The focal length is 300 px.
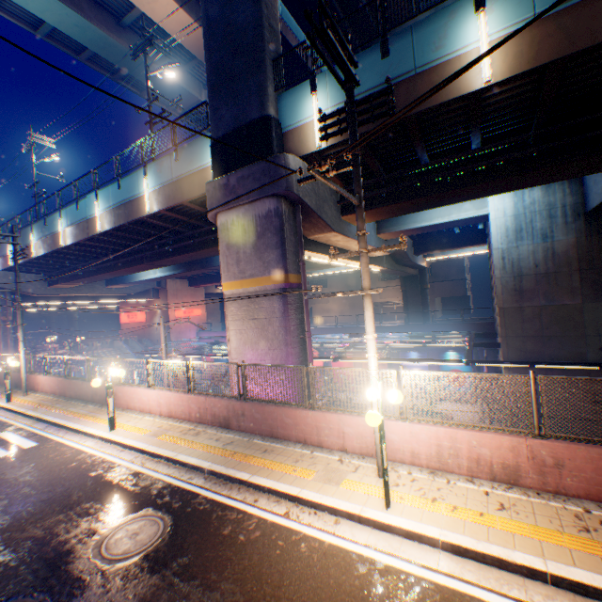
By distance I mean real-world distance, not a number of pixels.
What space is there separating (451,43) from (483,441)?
10252 mm

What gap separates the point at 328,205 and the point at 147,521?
11.7 meters

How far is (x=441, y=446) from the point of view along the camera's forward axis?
6652 mm

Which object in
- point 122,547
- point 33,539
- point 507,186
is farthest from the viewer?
point 507,186

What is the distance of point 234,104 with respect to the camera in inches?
456

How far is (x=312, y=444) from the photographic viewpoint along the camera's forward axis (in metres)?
8.36

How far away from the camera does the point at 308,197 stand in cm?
1134

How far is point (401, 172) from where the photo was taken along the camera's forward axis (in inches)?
477

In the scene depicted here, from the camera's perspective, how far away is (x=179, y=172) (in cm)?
1438

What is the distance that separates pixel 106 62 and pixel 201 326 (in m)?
24.1

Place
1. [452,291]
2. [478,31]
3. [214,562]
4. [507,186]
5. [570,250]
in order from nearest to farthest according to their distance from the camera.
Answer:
[214,562] < [478,31] < [507,186] < [570,250] < [452,291]

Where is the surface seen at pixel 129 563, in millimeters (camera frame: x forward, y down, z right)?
(5156, 4504, -2941)

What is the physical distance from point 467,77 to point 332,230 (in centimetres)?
657

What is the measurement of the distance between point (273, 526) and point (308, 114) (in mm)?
12033

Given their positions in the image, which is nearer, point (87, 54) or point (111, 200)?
point (111, 200)

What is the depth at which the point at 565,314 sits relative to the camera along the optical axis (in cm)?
1404

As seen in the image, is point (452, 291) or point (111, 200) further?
point (452, 291)

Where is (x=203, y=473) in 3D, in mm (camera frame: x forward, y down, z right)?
(7793, 4469, -2521)

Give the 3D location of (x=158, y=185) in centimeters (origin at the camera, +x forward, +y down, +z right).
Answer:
(1527, -585, -723)

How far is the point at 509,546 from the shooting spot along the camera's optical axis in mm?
4625

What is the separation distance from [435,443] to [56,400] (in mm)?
18414

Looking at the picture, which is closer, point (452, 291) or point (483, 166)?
point (483, 166)

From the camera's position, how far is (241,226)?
11539 mm
